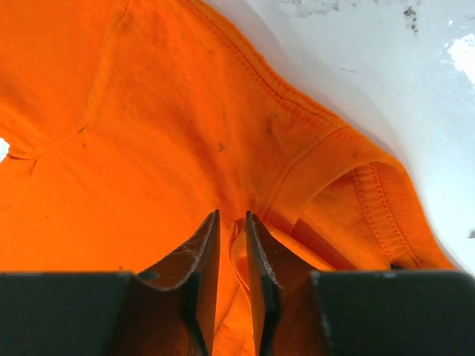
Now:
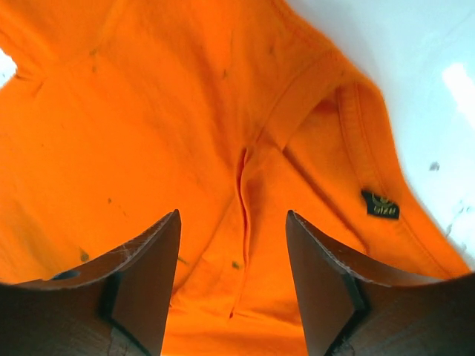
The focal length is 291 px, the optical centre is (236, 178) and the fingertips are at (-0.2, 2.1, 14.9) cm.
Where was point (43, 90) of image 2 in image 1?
[38, 167]
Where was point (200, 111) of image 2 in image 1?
[199, 184]
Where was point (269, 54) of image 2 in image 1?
[267, 133]
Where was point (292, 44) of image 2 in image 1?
[292, 124]
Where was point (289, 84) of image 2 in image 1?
[294, 163]
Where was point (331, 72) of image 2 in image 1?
[341, 152]
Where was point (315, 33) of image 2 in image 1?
[317, 111]
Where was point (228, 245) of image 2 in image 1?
[248, 315]
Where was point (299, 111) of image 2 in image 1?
[308, 190]
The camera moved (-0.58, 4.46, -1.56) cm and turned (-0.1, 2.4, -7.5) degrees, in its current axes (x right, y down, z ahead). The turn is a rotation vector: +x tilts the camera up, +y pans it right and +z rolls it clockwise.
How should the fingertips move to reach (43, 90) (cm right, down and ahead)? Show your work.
Same point in image 1: (38, 167)
Lens distortion: small
With the camera's turn undone = (38, 167) rotated by (0.1, -2.4, 7.5) degrees = (23, 139)
Parallax in y = 139 − 90 = 49 px
Pixels from centre = 139 − 178 = -39 px
Depth = (focal length × move down − pixels from centre × move ahead) ÷ parallax = (291 × 4.46 − (-39) × (-1.56)) ÷ 49 = (1297.86 − 60.84) ÷ 49 = 1237.02 ÷ 49 = 25.2 cm
Right of the camera ≈ -16.9 cm
Down from the camera ≈ -7.8 cm
Offset = (right, down, depth) − fingertips = (-16.9, -7.8, 25.2) − (-0.2, 2.1, 14.9) = (-16.7, -9.9, 10.3) cm
Between the fingers? no
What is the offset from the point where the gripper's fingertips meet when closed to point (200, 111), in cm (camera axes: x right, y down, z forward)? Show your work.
Same point in image 1: (199, 184)
Lens distortion: small
With the camera's turn undone = (199, 184) rotated by (0.1, -2.4, 7.5) degrees = (186, 178)
Parallax in y = 178 − 111 = 67 px
Pixels from centre = 178 − 178 = 0 px
Depth = (focal length × move down − pixels from centre × move ahead) ÷ parallax = (291 × 4.46 − 0 × (-1.56)) ÷ 67 = (1297.86 − 0) ÷ 67 = 1297.86 ÷ 67 = 19.4 cm
Right of the camera = (x − centre x) × depth ÷ focal length = (200 − 236) × 19.4 ÷ 291 = -2.4 cm
Down from the camera = (y − centre y) × depth ÷ focal length = (111 − 178) × 19.4 ÷ 291 = -4.5 cm
Offset = (right, down, depth) − fingertips = (-2.4, -4.5, 19.4) − (-0.2, 2.1, 14.9) = (-2.2, -6.6, 4.5) cm
Between the fingers? no
